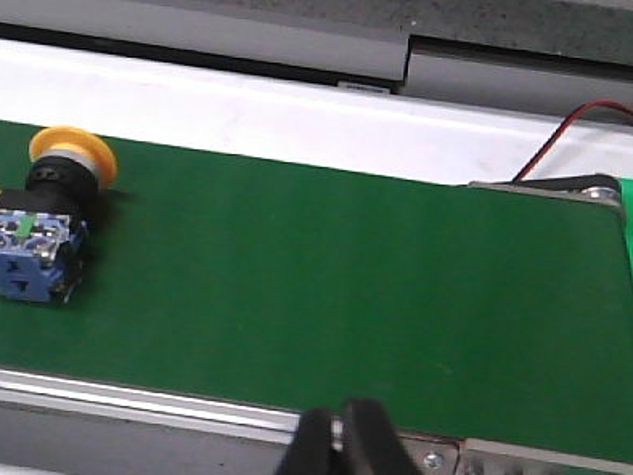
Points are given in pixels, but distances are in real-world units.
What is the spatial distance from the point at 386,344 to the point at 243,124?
10.27 inches

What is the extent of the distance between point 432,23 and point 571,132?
0.125 metres

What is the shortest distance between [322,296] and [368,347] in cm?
3.3

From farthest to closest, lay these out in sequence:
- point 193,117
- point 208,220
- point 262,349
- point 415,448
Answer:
point 193,117 → point 208,220 → point 262,349 → point 415,448

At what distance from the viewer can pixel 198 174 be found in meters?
0.388

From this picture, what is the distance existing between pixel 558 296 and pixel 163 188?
0.620ft

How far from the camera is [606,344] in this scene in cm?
32.5

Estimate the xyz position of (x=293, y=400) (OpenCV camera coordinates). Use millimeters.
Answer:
(-9, 61, 297)

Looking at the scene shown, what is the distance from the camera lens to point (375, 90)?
1.898ft

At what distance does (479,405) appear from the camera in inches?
11.80

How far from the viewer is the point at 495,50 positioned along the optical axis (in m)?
0.559

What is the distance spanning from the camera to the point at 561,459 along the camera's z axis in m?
0.282

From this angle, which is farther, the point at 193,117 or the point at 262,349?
the point at 193,117

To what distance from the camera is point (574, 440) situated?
11.40 inches

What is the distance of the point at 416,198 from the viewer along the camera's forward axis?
1.265 feet

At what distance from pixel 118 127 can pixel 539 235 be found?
291mm

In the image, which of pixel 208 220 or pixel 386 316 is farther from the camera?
pixel 208 220

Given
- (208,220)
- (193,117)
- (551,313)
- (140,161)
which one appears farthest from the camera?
(193,117)

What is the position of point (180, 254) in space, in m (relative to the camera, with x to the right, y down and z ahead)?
(-0.060, 0.007, 0.349)

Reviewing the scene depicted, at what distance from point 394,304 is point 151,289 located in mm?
102

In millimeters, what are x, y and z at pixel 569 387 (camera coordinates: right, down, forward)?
(99, 59, 307)

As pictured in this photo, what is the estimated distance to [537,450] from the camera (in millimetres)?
285
